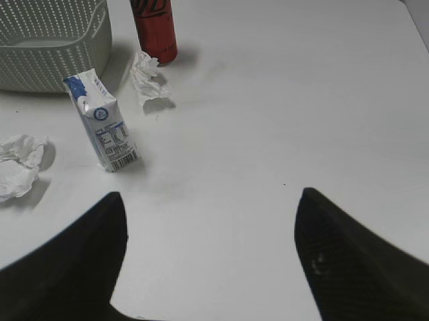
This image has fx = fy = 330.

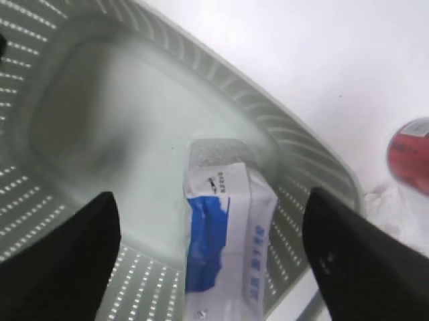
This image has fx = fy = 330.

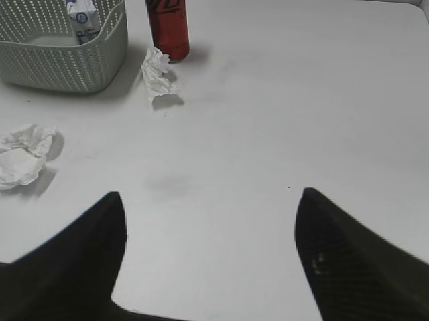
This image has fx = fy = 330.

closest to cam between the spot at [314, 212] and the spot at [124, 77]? The spot at [314, 212].
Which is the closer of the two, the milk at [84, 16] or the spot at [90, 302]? The spot at [90, 302].
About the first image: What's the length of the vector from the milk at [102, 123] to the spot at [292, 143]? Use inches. About 9.3 inches.
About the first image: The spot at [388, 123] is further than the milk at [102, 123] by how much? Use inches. About 3.8 inches.
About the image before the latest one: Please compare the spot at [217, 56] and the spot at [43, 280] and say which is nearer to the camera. The spot at [43, 280].
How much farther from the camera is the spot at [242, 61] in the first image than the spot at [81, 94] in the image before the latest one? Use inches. 10.4 inches.
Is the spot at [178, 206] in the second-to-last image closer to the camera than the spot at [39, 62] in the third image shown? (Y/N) Y.
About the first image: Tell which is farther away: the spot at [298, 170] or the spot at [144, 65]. The spot at [144, 65].
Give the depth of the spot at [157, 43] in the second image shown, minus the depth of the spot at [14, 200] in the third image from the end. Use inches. -4.9 inches.
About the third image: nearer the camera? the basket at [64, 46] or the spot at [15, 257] The spot at [15, 257].
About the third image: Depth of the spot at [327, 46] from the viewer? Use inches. About 21.5 inches.
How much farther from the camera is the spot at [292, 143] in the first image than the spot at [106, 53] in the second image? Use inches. 6.7 inches.
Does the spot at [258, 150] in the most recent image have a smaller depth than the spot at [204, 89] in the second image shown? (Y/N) N.
